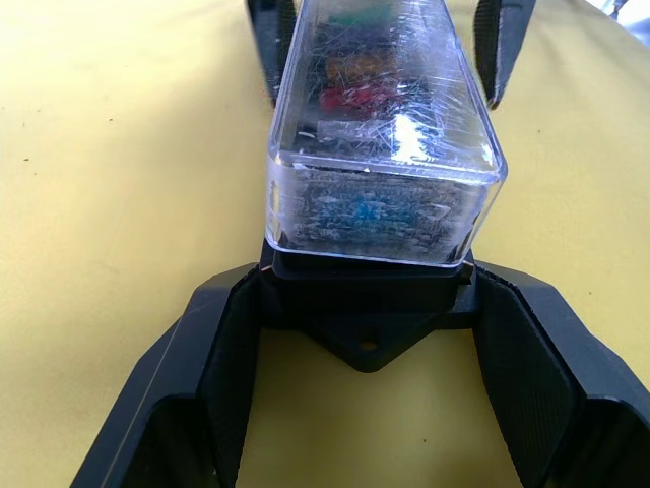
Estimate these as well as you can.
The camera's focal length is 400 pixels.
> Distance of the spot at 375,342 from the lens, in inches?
3.4in
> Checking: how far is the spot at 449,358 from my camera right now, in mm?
94mm
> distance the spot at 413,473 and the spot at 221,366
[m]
0.045m
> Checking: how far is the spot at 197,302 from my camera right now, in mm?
72mm
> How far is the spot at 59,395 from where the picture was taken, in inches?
3.4in
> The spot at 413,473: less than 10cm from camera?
yes
